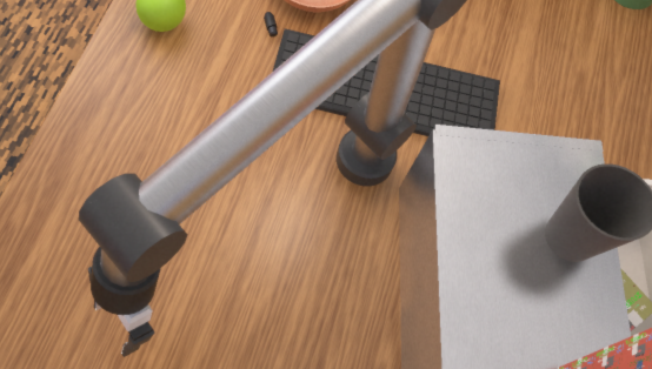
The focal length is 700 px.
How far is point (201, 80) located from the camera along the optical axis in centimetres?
108.1

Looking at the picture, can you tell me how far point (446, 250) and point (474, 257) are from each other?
0.111 feet

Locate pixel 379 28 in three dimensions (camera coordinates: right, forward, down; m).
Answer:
(0.048, 0.637, -0.141)

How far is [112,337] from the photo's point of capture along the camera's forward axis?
891 millimetres

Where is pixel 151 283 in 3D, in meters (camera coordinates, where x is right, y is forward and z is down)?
(-0.169, 0.663, 0.096)

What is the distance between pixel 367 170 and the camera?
3.331 ft

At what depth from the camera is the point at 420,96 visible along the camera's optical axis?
1111 millimetres

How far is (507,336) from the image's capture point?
2.595 ft

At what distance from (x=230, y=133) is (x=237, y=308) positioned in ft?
1.284

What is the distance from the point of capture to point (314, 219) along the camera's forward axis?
3.307ft

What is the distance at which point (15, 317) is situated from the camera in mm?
882

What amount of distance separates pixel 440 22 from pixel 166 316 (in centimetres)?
51.7

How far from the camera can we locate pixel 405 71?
0.783m
